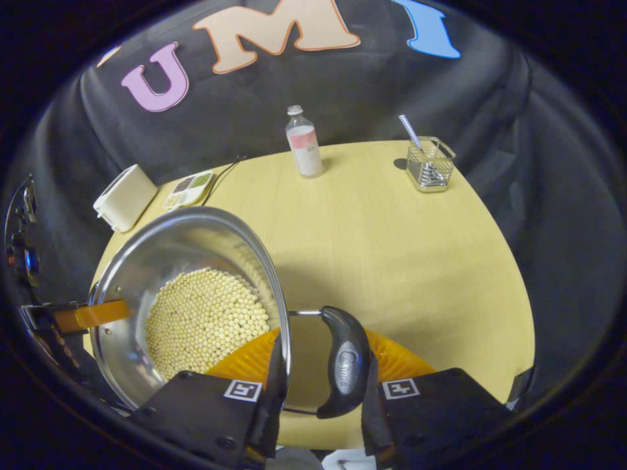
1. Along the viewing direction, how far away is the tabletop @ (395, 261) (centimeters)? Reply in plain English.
Somewhere near 31.3 cm.
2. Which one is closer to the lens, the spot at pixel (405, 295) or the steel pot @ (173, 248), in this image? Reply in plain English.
The closer one is the steel pot @ (173, 248).
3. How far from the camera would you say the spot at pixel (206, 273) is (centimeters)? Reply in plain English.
21.4 cm, roughly.
